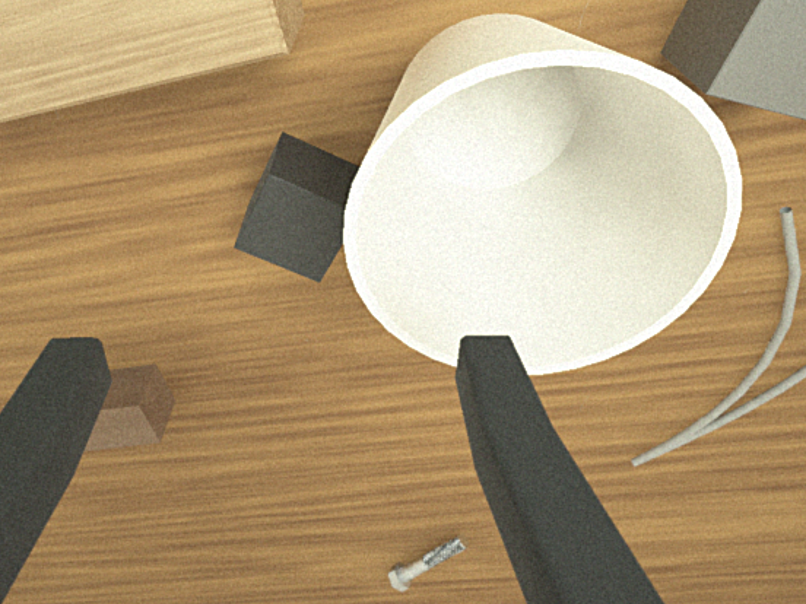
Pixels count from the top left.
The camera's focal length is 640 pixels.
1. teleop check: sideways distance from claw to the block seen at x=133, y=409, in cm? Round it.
left 8 centimeters
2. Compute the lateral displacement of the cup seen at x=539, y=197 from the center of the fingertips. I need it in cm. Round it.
right 8 centimeters
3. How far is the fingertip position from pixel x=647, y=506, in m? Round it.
0.30 meters
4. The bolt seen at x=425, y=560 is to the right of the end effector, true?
yes
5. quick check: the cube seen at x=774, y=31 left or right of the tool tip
right
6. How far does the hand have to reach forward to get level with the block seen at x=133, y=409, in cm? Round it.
10 centimeters
